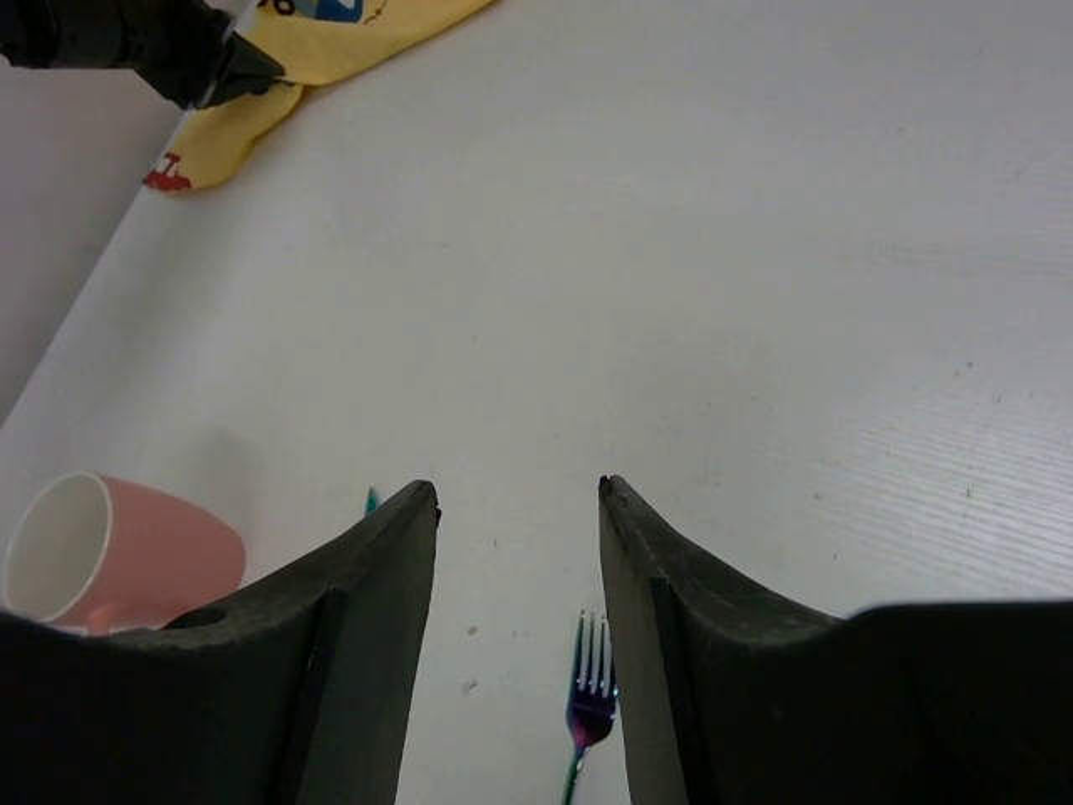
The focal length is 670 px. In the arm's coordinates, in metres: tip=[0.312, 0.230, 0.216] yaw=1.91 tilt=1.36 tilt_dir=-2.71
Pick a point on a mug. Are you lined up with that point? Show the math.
Mug: pixel (106, 552)
Spot straight below the gripper: (693, 615)
Offset right in the image ≈ -0.272 m
Offset up in the image ≈ 0.035 m
Image right, in the arm's axes = (cos(yaw), sin(yaw)) = (cos(1.91), sin(1.91)) = (-0.333, 0.943)
Image up, in the arm's axes = (-sin(yaw), cos(yaw)) = (-0.943, -0.333)
Move = offset right × image right + offset up × image up = -0.272 × (-0.333, 0.943) + 0.035 × (-0.943, -0.333) = (0.058, -0.268) m
Goal = tip + move = (0.312, 0.230) + (0.058, -0.268) = (0.370, -0.038) m
Distance to move = √(0.058² + (-0.268)²) = 0.274 m
Lined up (within 0.02 m)? 0.274 ≥ 0.02, so no
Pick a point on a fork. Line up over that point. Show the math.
Fork: pixel (594, 691)
Spot straight below the gripper: (693, 615)
Offset right in the image ≈ -0.049 m
Offset up in the image ≈ -0.030 m
Image right, in the arm's axes = (cos(yaw), sin(yaw)) = (cos(1.91), sin(1.91)) = (-0.333, 0.943)
Image up, in the arm's axes = (-sin(yaw), cos(yaw)) = (-0.943, -0.333)
Move = offset right × image right + offset up × image up = -0.049 × (-0.333, 0.943) + (-0.030) × (-0.943, -0.333) = (0.045, -0.036) m
Goal = tip + move = (0.312, 0.230) + (0.045, -0.036) = (0.357, 0.194) m
Distance to move = √(0.045² + (-0.036)²) = 0.058 m
Lined up already (within 0.02 m)? 0.058 ≥ 0.02, so no
